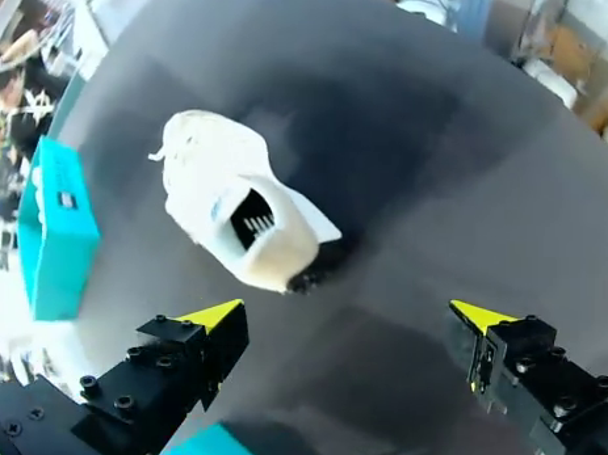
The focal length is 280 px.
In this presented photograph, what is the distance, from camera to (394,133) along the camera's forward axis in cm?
28.4

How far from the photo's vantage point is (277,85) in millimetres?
346

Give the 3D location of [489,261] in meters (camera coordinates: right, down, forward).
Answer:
(0.186, 0.040, 0.237)

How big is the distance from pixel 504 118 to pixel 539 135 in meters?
0.048

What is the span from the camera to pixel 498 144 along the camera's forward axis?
0.240 m

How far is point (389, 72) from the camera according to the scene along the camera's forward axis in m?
0.292

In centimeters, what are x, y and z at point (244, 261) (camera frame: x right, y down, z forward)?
(-4.2, 2.5, 19.5)

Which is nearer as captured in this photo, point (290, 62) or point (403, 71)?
point (403, 71)

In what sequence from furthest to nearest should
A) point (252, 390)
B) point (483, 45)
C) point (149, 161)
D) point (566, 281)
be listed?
point (483, 45) > point (149, 161) > point (252, 390) > point (566, 281)

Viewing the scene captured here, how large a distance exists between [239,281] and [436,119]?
11.82 inches

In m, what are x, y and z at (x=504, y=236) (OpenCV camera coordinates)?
(0.204, 0.014, 0.232)

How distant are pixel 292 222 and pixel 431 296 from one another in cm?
16.0

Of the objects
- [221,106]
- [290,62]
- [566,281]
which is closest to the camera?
[566,281]

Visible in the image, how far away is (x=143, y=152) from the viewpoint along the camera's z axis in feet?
1.431

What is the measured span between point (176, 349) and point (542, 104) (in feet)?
1.311

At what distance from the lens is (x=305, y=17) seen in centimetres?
34.7

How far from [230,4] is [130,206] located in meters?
0.440

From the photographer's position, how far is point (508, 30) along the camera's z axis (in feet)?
1.343

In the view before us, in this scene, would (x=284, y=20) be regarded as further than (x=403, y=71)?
Yes

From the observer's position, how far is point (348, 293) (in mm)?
286

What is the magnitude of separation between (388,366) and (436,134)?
26.0cm

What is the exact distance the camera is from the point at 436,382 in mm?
242

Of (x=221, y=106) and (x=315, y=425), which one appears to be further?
(x=221, y=106)
